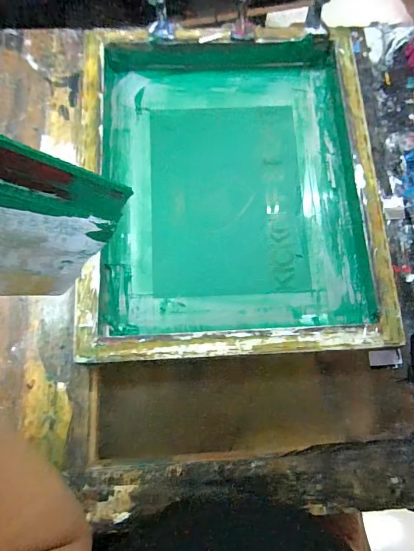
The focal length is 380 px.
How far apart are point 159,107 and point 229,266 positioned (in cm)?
28.6

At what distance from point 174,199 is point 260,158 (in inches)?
5.91

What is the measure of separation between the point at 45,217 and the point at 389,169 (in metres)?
0.513

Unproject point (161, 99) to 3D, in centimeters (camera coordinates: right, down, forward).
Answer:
(-6.8, -26.8, 63.1)

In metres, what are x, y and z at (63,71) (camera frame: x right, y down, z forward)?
(-0.226, -0.321, 0.665)

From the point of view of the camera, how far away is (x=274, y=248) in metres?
0.535

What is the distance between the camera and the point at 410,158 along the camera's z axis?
0.581 metres

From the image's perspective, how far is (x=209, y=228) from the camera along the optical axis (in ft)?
1.807

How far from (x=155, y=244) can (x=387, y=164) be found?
372 millimetres

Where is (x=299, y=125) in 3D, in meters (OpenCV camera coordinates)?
(0.147, -0.230, 0.613)

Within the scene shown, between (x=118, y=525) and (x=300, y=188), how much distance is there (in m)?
0.504

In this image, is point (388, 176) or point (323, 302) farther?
point (388, 176)

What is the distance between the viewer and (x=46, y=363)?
487mm

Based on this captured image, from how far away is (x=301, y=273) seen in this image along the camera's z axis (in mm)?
522

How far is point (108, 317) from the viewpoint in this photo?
0.499m

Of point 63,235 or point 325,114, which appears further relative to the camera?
point 325,114

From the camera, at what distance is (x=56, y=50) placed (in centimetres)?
68.1

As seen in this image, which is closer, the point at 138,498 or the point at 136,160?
the point at 138,498

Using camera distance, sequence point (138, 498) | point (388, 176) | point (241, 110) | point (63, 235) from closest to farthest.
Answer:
point (63, 235), point (138, 498), point (388, 176), point (241, 110)

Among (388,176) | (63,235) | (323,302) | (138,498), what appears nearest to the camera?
(63,235)

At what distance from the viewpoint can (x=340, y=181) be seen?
0.569 m

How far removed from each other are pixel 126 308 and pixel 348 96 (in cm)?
44.2

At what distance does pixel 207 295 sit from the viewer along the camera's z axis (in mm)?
514
